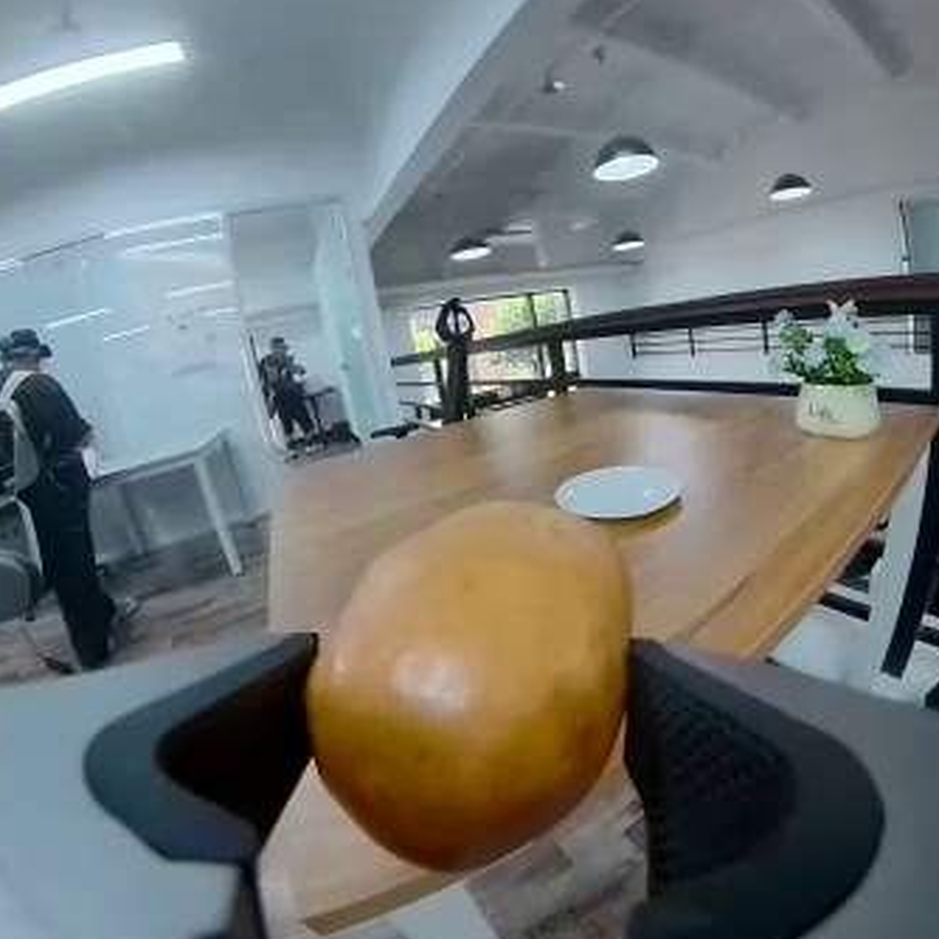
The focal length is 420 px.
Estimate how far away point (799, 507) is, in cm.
38.2
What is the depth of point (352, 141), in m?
2.962
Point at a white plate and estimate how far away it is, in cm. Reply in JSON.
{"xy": [619, 496], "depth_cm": 50.1}
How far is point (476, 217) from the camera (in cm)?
535.6
